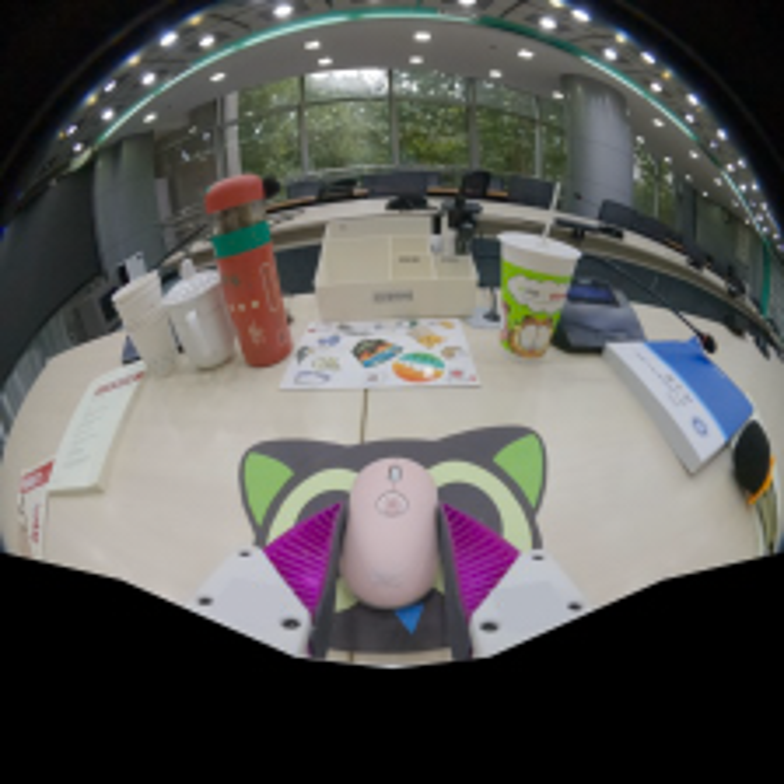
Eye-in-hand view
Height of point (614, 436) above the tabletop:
0.0cm
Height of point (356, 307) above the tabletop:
2.1cm
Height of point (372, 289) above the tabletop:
4.5cm
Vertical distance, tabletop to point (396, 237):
9.5cm
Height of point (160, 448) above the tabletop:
0.0cm
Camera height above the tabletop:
19.7cm
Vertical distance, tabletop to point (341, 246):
8.7cm
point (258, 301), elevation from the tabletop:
8.2cm
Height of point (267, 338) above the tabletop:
3.6cm
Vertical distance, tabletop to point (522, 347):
2.1cm
